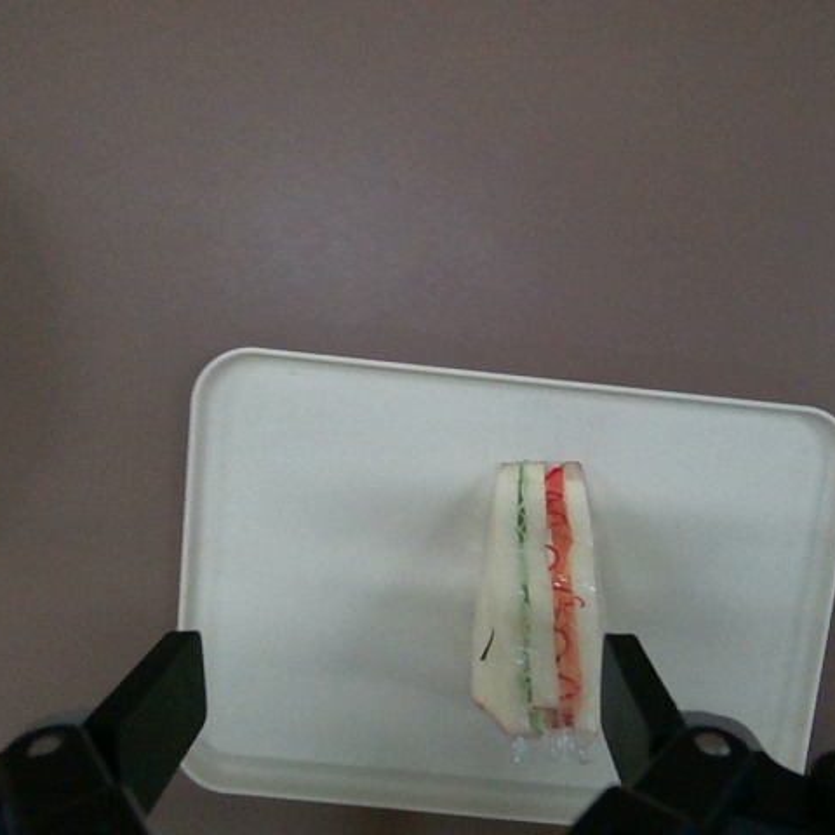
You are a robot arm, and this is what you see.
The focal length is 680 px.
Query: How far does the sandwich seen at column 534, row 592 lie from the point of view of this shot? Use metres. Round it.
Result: 0.35m
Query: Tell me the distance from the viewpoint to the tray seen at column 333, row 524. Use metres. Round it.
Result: 0.39m
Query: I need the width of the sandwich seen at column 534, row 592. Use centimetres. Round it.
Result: 7cm
